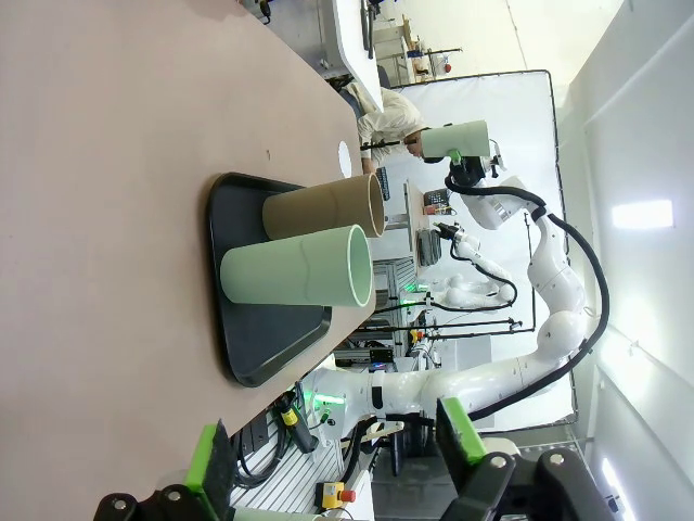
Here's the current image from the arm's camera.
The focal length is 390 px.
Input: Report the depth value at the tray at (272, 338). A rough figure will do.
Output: approx. 0.5 m
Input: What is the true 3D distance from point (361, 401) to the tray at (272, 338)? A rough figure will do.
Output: approx. 0.5 m
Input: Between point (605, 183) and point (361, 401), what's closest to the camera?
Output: point (361, 401)
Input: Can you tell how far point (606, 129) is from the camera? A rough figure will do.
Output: approx. 2.7 m
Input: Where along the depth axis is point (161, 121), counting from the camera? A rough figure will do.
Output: approx. 0.3 m
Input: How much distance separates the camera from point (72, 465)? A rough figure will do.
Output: approx. 0.2 m
